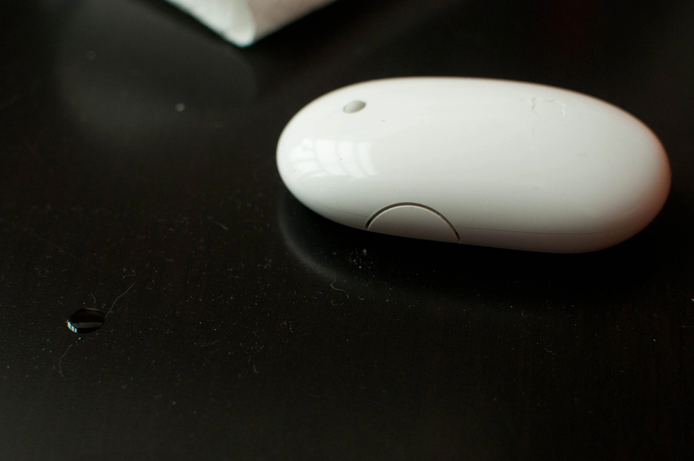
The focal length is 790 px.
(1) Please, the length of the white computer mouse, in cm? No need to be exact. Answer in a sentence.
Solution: I'd say 11 centimetres.
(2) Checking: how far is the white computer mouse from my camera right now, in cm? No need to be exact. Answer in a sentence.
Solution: I'd say 21 centimetres.
